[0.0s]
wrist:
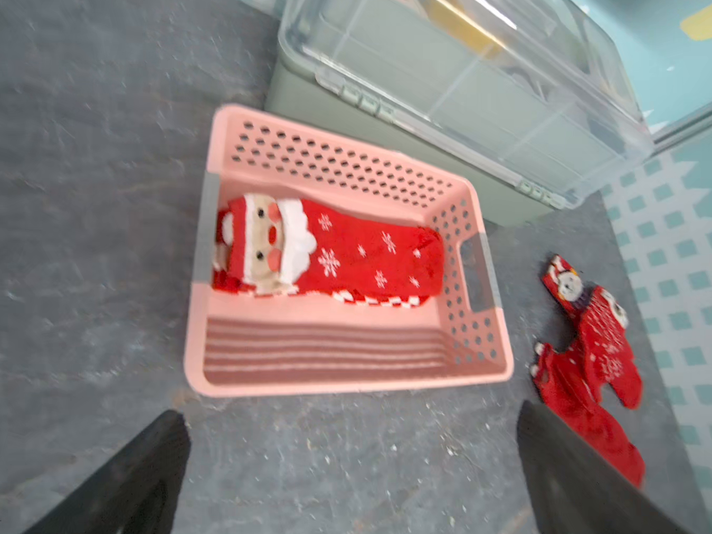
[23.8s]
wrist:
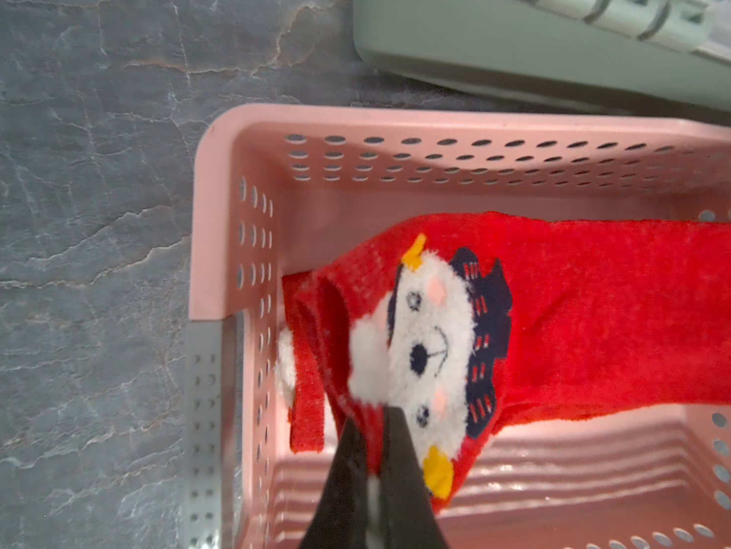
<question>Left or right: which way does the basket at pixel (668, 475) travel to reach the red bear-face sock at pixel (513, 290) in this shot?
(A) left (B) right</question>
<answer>(A)</answer>
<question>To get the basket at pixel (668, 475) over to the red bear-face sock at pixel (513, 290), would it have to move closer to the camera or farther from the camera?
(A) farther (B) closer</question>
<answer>(B)</answer>
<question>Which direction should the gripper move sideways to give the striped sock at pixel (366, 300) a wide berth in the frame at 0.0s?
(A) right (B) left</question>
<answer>(B)</answer>
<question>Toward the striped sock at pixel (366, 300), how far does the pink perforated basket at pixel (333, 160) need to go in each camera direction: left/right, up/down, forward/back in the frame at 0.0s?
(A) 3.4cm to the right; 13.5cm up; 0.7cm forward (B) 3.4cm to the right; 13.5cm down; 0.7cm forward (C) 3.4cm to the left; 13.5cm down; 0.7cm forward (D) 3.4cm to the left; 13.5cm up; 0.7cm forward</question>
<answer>(B)</answer>
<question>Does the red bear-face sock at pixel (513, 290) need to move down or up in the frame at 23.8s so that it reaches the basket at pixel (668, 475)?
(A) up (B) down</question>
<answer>(B)</answer>
